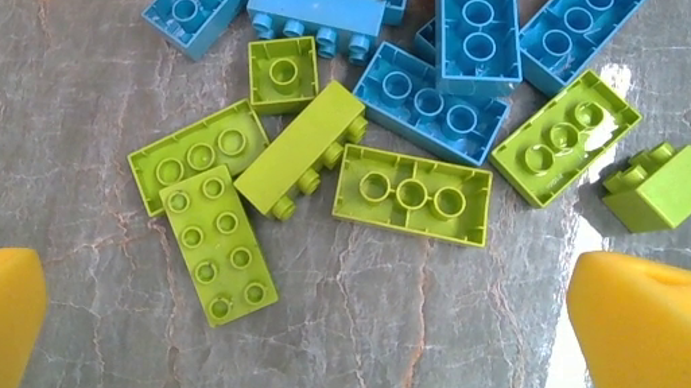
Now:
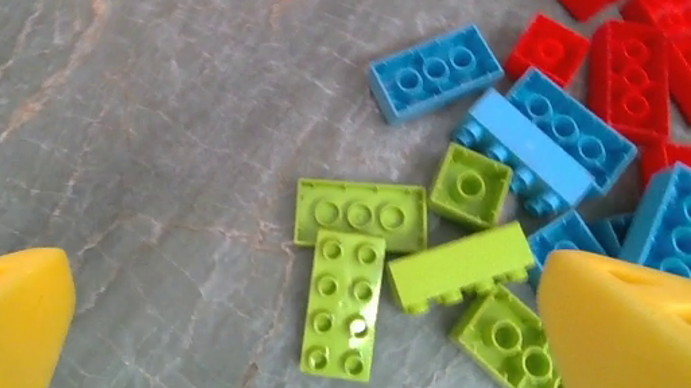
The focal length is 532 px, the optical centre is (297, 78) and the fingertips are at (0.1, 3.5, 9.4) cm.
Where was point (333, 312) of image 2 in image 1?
[210, 258]
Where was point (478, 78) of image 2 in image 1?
out of view
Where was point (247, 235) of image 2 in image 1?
[111, 235]
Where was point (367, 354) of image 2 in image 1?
[262, 277]
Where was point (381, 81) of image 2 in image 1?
[159, 24]
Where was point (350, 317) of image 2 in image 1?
[229, 252]
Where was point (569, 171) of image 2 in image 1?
[360, 8]
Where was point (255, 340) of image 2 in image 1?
[163, 325]
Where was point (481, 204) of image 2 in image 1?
[301, 82]
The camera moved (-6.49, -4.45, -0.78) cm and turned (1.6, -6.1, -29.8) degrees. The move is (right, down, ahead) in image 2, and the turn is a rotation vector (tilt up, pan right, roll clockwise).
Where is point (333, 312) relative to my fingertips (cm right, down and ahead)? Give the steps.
Match in image 1: (210, 258)
Lens distortion: small
With the camera's turn undone = (210, 258) rotated by (-1.6, 6.1, 29.8) degrees = (184, 218)
Parallax in x = 184 − 333 = -149 px
Pixels from centre = 184 − 297 = -113 px
Depth = (focal length × move right − pixels from centre × move ahead) / parallax = (532 × (-6.49) − (-113) × (-0.78)) / (-149) = (-3452.68 − 88.14) / (-149) = -3540.82 / (-149) = 23.8 cm
Right of the camera = (x − centre x) × depth / focal length = (333 − 297) × 23.8 / 532 = 1.6 cm
Down from the camera = (y − centre y) × depth / focal length = (312 − 78) × 23.8 / 532 = 10.5 cm
Offset = (right, down, depth) − fingertips = (1.6, 10.5, 23.8) − (0.1, 3.5, 9.4) = (1.5, 7.0, 14.4) cm
Is that point where the fingertips would close? no
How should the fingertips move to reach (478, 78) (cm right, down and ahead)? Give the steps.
Match in image 1: out of view, so can't triangulate
Depth by eye ≈ 27.6 cm
Right of the camera = (x − centre x) × depth / focal length = (478 − 297) × 27.6 / 532 = 9.4 cm
Down from the camera = (y − centre y) × depth / focal length = (78 − 78) × 27.6 / 532 = 0.0 cm
Offset = (right, down, depth) − fingertips = (9.4, 0.0, 27.6) − (0.1, 3.5, 9.4) = (9.3, -3.5, 18.2) cm
Is that point where the fingertips would close? no
